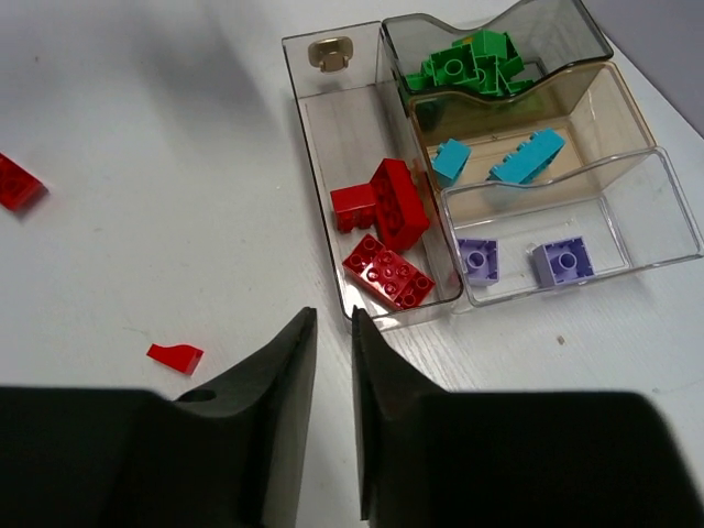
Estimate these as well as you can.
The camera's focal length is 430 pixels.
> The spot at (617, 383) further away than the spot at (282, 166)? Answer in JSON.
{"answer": false}
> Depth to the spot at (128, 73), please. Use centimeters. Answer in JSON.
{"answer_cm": 40.1}
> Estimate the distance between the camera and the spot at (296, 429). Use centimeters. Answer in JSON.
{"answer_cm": 9.8}
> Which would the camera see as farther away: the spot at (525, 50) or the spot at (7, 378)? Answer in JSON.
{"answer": "spot at (525, 50)"}
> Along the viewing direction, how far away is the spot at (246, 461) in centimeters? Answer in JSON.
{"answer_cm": 5.4}
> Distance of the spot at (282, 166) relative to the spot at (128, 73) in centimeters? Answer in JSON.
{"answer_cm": 18.2}
